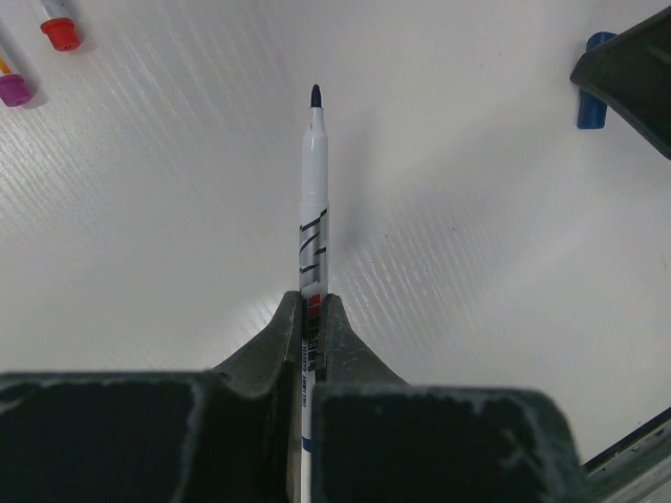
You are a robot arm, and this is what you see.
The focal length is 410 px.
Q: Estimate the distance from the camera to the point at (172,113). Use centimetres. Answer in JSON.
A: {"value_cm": 16.0}
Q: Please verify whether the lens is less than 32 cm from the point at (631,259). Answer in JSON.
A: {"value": true}
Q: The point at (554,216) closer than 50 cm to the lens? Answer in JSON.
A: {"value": true}
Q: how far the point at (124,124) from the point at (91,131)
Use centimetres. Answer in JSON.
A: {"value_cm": 1.2}
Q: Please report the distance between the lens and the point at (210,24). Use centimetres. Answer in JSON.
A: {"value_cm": 15.6}
